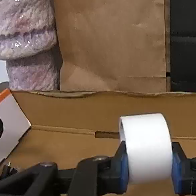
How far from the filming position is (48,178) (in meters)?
0.085

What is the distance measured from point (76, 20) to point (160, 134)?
0.336 m

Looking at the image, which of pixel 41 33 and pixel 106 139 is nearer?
pixel 106 139

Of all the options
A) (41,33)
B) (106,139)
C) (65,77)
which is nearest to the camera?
(106,139)

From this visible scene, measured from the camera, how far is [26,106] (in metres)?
0.376

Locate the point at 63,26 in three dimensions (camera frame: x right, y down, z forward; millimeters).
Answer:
(-66, -128, 440)

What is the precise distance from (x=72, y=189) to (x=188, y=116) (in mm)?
253

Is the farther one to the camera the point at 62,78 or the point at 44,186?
the point at 62,78

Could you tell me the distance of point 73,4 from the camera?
1.343 ft

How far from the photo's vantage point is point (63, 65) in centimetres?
47.8

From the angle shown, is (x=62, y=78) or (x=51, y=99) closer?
(x=51, y=99)

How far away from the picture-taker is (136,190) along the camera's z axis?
256 mm

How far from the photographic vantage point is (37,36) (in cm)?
42.4

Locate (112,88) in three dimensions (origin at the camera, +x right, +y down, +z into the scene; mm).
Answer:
(24, -16, 414)

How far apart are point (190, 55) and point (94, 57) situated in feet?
0.558

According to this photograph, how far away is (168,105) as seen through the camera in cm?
29.9

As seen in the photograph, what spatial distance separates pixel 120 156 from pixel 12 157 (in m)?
0.268

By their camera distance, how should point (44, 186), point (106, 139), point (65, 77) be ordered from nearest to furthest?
1. point (44, 186)
2. point (106, 139)
3. point (65, 77)

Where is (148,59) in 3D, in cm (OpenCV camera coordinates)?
(7.8, -5.9, 37.6)

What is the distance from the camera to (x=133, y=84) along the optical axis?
15.61 inches

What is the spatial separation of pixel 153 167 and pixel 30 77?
38.0 centimetres

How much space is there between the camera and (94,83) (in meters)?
0.435

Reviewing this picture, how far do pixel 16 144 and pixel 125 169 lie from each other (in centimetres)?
28.3
